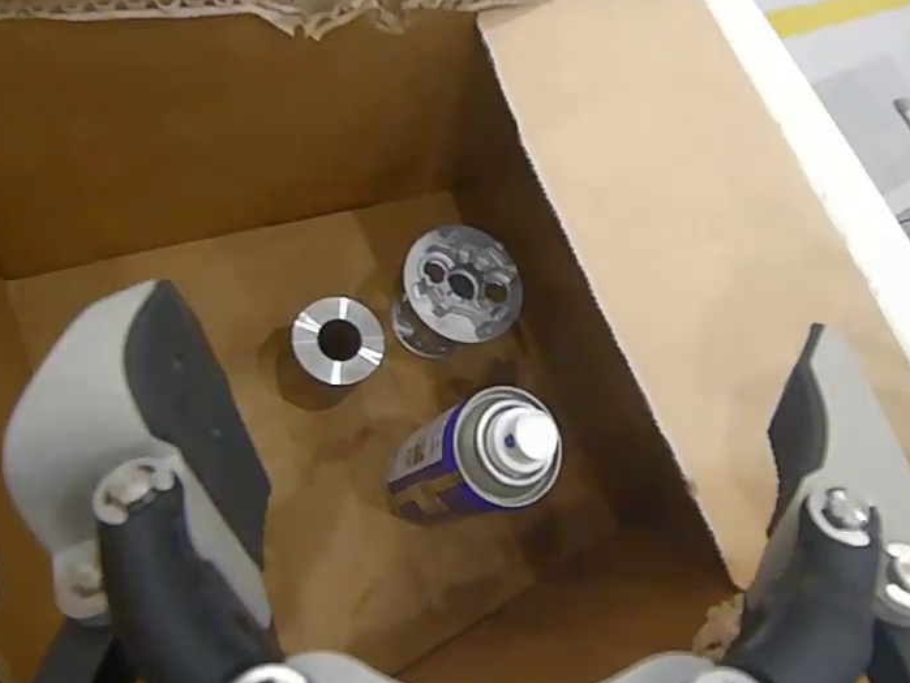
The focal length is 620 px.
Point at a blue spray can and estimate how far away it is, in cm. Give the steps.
Pixel: (472, 460)
Edges: (463, 400), (481, 512)
Size in the image = √((481 - 463)² + (512 - 400)²) = 113 px
Actual size ≈ 4.0 cm
Depth = focal length · actual size / size in the image = 620 · 4.0 / 113 = 21.9 cm
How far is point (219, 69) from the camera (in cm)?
20.4
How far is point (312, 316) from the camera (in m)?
0.260
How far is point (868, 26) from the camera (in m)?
2.257
